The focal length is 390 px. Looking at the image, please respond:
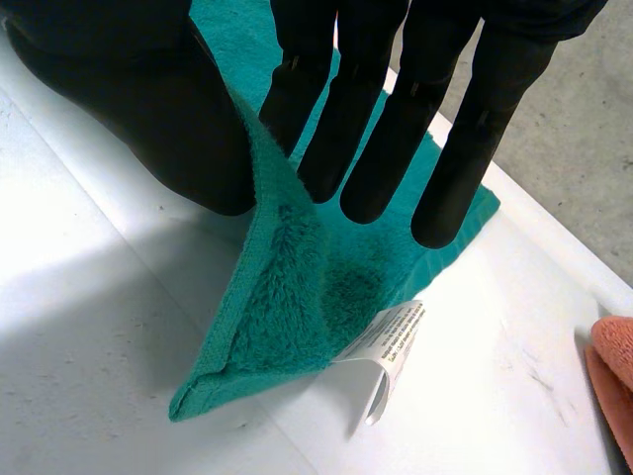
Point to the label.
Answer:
(391, 346)

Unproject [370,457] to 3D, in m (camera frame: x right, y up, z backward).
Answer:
(0.021, -0.080, -0.139)

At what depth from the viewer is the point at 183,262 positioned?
14.5 centimetres

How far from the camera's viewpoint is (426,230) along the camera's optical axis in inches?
4.82

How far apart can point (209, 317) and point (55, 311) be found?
4.6cm

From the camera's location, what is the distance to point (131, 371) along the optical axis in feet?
0.38

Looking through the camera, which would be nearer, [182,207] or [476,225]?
[182,207]

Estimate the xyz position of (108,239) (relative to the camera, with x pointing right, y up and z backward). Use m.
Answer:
(-0.072, -0.002, -0.136)

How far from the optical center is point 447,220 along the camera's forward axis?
0.12 m

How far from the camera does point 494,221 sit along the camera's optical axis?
372 millimetres

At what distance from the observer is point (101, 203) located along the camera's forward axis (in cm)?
14.2

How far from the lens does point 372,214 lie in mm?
137

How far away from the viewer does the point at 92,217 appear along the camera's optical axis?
137 mm

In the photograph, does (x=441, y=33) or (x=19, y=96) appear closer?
(x=441, y=33)

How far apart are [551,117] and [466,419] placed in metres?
0.47

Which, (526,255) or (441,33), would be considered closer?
(441,33)

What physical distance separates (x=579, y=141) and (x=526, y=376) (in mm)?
396

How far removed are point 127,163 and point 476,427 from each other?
0.629 feet
